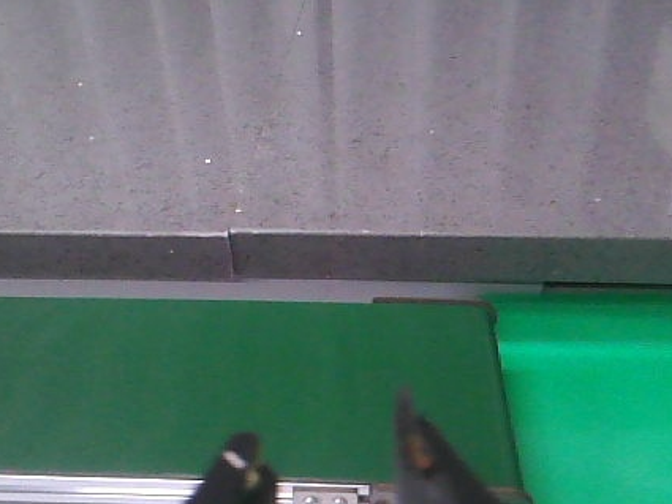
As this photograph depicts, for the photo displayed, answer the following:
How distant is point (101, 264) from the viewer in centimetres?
55.8

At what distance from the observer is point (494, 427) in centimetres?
41.9

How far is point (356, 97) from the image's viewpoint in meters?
0.74

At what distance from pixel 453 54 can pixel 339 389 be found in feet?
1.60

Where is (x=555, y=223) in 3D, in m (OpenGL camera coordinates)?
(0.152, 0.020, -0.544)

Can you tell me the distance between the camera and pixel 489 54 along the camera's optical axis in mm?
821

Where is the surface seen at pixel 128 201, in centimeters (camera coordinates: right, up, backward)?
(-15.5, 3.8, -58.1)

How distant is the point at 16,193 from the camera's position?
0.59 metres

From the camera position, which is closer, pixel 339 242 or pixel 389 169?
pixel 339 242

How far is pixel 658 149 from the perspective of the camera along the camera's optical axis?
63.2 centimetres

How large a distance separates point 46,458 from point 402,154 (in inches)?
14.26

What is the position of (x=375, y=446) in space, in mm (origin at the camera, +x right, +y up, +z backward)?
(21, -103, -409)

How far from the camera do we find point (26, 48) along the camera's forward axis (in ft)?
2.83

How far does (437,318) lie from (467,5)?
59.0 cm

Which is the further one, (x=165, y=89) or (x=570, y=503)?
(x=165, y=89)

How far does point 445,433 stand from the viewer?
1.364 feet

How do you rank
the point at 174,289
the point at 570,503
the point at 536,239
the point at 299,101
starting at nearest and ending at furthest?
the point at 570,503 → the point at 536,239 → the point at 174,289 → the point at 299,101

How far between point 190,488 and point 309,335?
0.13 m

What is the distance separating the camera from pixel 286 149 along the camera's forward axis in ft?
2.13

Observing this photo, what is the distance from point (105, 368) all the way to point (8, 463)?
78 mm

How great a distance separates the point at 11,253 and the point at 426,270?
297 millimetres

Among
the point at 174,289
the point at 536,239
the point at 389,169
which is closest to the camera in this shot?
the point at 536,239

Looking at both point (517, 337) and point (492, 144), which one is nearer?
point (517, 337)
